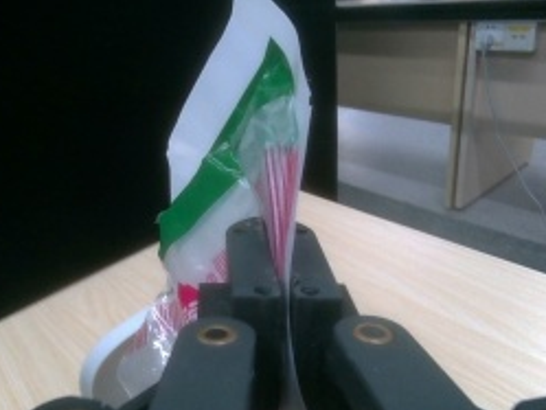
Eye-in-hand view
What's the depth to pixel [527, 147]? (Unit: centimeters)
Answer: 220.2cm
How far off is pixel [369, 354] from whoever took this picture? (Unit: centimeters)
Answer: 6.7cm
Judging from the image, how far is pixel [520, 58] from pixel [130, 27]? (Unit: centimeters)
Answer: 125.6cm
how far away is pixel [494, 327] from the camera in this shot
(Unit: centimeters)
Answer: 44.3cm
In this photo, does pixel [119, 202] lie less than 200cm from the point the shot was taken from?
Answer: yes
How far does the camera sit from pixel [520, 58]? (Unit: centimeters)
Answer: 157.3cm
